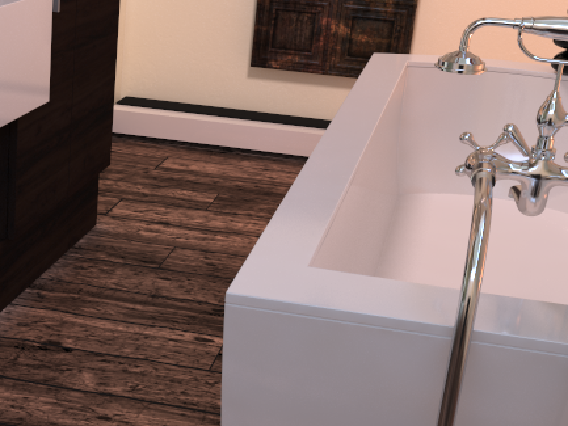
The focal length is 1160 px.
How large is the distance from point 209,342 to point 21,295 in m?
0.56

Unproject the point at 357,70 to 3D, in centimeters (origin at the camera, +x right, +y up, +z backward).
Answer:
(30, 59, -482)

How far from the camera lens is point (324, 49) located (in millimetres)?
4821

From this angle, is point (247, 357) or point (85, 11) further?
point (85, 11)

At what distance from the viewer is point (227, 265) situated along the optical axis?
3.52 meters

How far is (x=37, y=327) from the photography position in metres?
2.94

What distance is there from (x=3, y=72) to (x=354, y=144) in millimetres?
781

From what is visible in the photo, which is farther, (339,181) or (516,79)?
(516,79)

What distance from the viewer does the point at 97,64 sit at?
3420 mm

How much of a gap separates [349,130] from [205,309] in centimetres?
90

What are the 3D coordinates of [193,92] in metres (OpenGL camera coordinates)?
(-0.39, 0.52, -5.02)

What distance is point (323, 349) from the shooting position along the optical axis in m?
1.52

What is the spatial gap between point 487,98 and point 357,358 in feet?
6.67

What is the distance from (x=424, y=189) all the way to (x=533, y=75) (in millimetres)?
447

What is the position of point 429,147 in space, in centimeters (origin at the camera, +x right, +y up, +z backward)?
(42, 19, -343)

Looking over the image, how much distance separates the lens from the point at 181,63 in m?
4.99

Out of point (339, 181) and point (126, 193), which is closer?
point (339, 181)

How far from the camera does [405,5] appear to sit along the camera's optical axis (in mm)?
4715

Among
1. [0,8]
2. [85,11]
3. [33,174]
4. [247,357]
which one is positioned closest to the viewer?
[247,357]

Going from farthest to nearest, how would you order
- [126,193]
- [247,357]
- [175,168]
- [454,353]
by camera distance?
[175,168] > [126,193] > [247,357] > [454,353]

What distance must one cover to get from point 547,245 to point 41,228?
137 cm

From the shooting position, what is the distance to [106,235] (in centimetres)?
368

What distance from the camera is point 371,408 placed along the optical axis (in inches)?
61.6
